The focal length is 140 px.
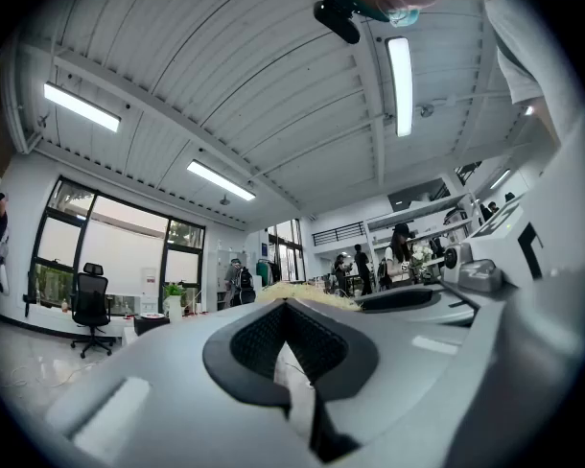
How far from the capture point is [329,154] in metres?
2.181

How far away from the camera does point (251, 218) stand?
13.859ft

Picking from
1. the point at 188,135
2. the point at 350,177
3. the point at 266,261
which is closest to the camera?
the point at 188,135

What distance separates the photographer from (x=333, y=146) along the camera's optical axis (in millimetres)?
2002

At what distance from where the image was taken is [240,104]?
4.021 feet

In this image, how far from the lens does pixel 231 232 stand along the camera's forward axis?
407.9 centimetres

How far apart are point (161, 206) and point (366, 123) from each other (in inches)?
158.38

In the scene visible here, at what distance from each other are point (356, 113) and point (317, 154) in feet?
2.819

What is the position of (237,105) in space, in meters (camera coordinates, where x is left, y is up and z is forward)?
(0.611, 1.471, 1.226)

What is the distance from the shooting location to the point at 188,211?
2.876 meters

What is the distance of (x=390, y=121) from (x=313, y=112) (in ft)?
3.816

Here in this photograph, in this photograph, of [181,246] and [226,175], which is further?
[181,246]

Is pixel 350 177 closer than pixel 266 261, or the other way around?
pixel 350 177

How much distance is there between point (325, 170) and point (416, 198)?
6.786m

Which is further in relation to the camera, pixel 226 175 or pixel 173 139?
pixel 226 175

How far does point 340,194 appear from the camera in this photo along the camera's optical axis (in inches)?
127.02

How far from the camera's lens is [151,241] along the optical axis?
2245mm

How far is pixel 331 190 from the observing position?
3.228 meters

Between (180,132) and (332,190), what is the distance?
3.034 m

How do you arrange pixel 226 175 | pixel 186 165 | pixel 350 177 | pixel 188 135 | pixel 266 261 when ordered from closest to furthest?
pixel 188 135
pixel 186 165
pixel 226 175
pixel 350 177
pixel 266 261

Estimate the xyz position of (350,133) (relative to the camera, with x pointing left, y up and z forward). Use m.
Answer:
(-0.869, 1.456, 1.780)

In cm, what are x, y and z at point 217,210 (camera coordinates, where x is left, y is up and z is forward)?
(198.5, 61.4, 349.3)

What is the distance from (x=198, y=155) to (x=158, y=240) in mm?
2076
